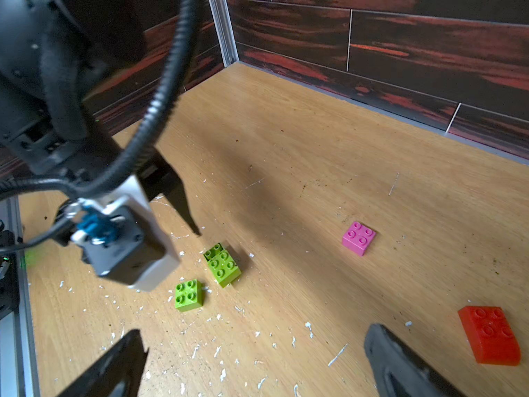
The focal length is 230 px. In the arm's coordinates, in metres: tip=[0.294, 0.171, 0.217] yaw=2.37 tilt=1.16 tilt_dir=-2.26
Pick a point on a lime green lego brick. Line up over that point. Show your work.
Lime green lego brick: pixel (188, 291)
Going straight down, the gripper lands at: (283, 386)
Offset right in the image: about -0.122 m
Offset up in the image: about 0.099 m
Image right, in the arm's axes = (cos(yaw), sin(yaw)) = (cos(2.37), sin(2.37)) = (-0.717, 0.697)
Image up, in the arm's axes = (-sin(yaw), cos(yaw)) = (-0.697, -0.717)
Move = offset right * image right + offset up * image up = -0.122 * (-0.717, 0.697) + 0.099 * (-0.697, -0.717) = (0.018, -0.156) m
Target = tip + move = (0.294, 0.171) + (0.018, -0.156) = (0.312, 0.015) m
Distance to move = sqrt(0.018^2 + (-0.156)^2) = 0.157 m
Lined up before the move (within 0.02 m)? 0.157 >= 0.02, so no
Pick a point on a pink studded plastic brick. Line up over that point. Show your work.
Pink studded plastic brick: pixel (359, 236)
Going straight down, the gripper lands at: (283, 386)
Offset right in the image: about 0.116 m
Offset up in the image: about 0.153 m
Image right, in the arm's axes = (cos(yaw), sin(yaw)) = (cos(2.37), sin(2.37)) = (-0.717, 0.697)
Image up, in the arm's axes = (-sin(yaw), cos(yaw)) = (-0.697, -0.717)
Move = offset right * image right + offset up * image up = 0.116 * (-0.717, 0.697) + 0.153 * (-0.697, -0.717) = (-0.190, -0.029) m
Target = tip + move = (0.294, 0.171) + (-0.190, -0.029) = (0.104, 0.142) m
Distance to move = sqrt((-0.190)^2 + (-0.029)^2) = 0.192 m
Lined up before the move (within 0.02 m)? 0.192 >= 0.02, so no
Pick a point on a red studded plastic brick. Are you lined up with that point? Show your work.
Red studded plastic brick: pixel (491, 336)
Going straight down, the gripper lands at: (283, 386)
Offset right in the image: about 0.206 m
Offset up in the image: about 0.035 m
Image right, in the arm's axes = (cos(yaw), sin(yaw)) = (cos(2.37), sin(2.37)) = (-0.717, 0.697)
Image up, in the arm's axes = (-sin(yaw), cos(yaw)) = (-0.697, -0.717)
Move = offset right * image right + offset up * image up = 0.206 * (-0.717, 0.697) + 0.035 * (-0.697, -0.717) = (-0.172, 0.118) m
Target = tip + move = (0.294, 0.171) + (-0.172, 0.118) = (0.122, 0.289) m
Distance to move = sqrt((-0.172)^2 + 0.118^2) = 0.209 m
Lined up (within 0.02 m)? 0.209 >= 0.02, so no
